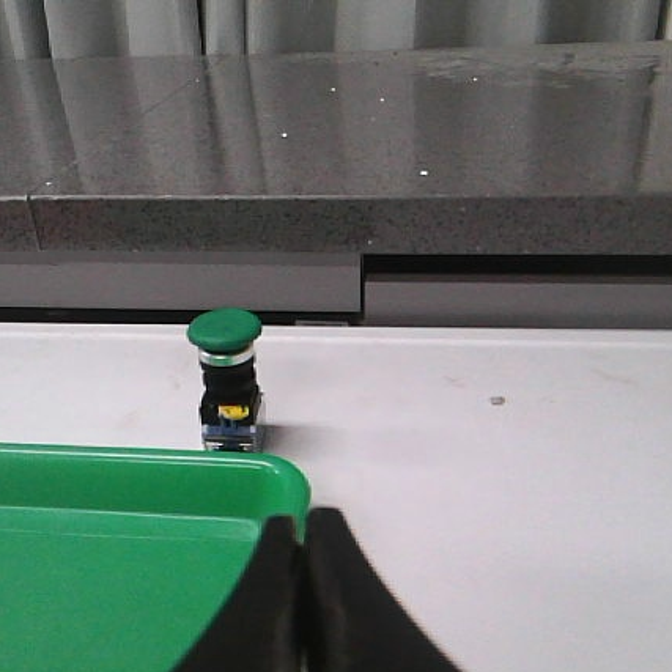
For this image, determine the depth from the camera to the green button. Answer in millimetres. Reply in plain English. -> The range from the camera to the green button is 391 mm.
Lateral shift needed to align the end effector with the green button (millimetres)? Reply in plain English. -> I need to move sideways to line up with the green button, and the move is 42 mm left.
